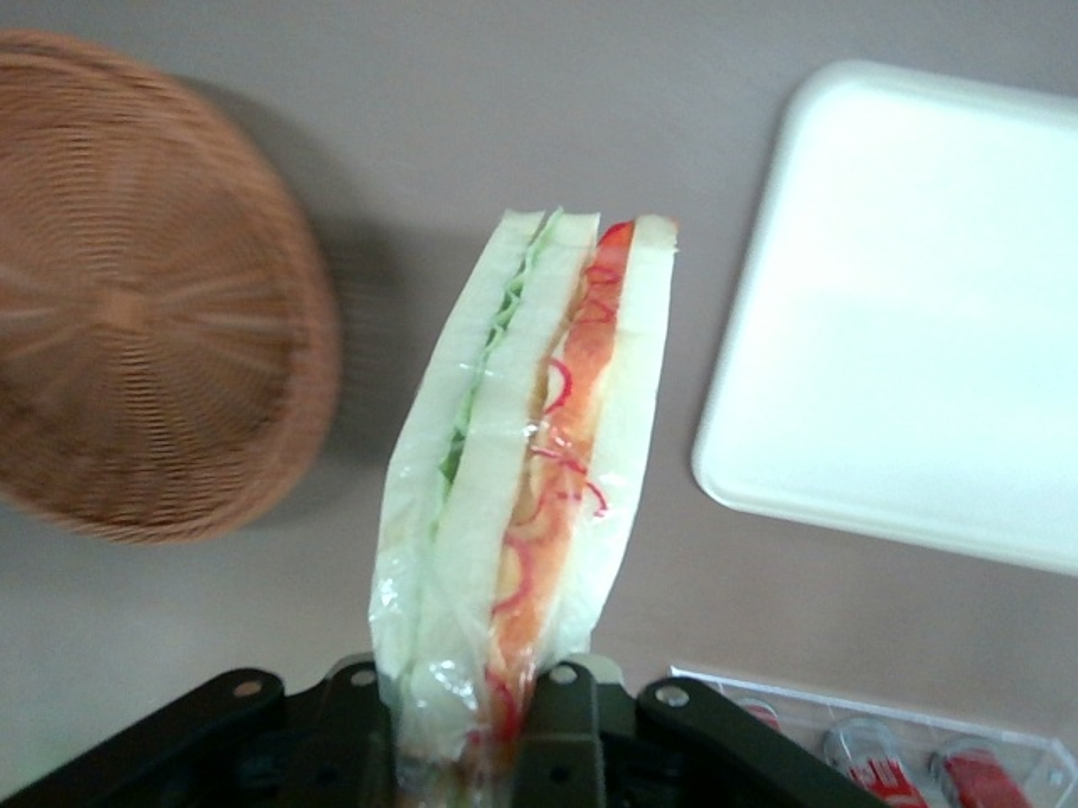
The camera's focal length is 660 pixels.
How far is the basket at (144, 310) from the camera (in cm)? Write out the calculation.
Actual size ≈ 27.0 cm
Opposite edges: (170, 79), (170, 541)
Size in the image = 541 - 79 = 462 px
Depth = focal length · actual size / size in the image = 660 · 27.0 / 462 = 38.6 cm
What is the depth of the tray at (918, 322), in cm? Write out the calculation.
Actual size ≈ 27.8 cm
Opposite edges: (880, 536), (969, 82)
Size in the image = √((969 - 880)² + (536 - 82)²) = 463 px
Depth = focal length · actual size / size in the image = 660 · 27.8 / 463 = 39.6 cm
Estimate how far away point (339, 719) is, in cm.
10.1
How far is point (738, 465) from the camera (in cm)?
43.2
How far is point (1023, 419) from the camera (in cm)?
40.9
